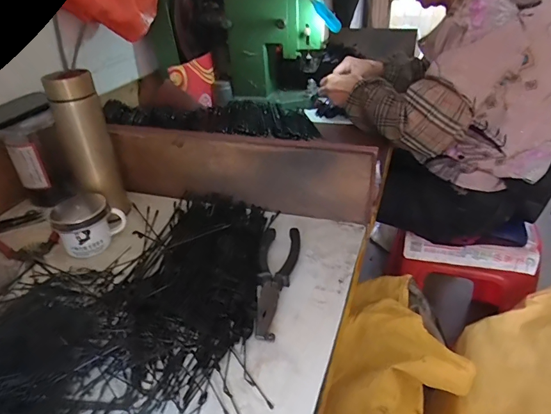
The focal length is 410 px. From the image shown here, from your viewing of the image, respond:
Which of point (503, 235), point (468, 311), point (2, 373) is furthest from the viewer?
point (468, 311)

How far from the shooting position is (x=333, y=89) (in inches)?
36.67

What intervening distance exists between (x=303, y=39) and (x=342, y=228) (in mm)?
554

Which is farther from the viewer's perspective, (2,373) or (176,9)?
(176,9)

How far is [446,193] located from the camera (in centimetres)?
88.3

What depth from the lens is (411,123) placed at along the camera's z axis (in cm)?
74.6

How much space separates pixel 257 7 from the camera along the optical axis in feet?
3.120

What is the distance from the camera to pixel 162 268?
516 mm

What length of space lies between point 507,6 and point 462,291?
110.8 cm

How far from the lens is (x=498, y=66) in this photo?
0.734 metres

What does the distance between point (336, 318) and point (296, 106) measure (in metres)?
0.681

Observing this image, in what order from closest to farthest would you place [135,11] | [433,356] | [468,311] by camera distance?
[433,356], [135,11], [468,311]

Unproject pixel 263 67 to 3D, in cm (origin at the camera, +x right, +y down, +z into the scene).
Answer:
(-2.9, -34.6, 101.6)

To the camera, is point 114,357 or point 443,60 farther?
point 443,60

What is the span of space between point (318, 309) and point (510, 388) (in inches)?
22.79

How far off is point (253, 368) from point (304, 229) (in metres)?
0.229

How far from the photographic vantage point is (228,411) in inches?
14.42

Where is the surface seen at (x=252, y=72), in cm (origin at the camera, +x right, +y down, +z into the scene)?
(-5.8, -33.9, 102.9)

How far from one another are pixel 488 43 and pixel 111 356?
0.741m

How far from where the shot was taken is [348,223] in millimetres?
600

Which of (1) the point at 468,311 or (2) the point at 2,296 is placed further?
(1) the point at 468,311

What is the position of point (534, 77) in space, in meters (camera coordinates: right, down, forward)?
(0.475, -0.238, 0.752)

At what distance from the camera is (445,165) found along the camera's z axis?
2.903ft
